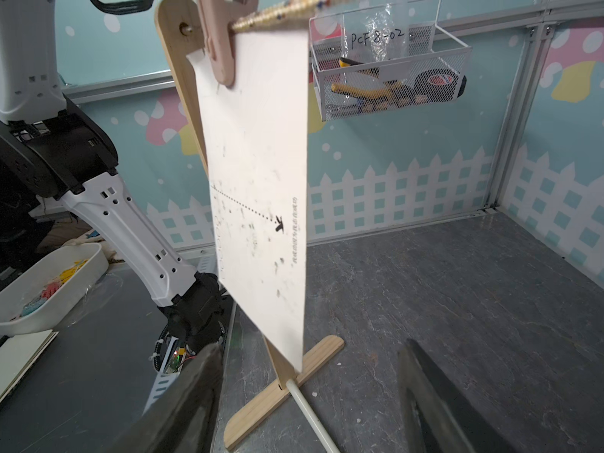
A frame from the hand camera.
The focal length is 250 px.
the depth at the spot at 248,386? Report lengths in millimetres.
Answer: 431 millimetres
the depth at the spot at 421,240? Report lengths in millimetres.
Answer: 639 millimetres
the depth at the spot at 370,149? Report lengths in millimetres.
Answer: 647 millimetres
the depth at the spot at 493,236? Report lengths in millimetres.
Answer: 614 millimetres
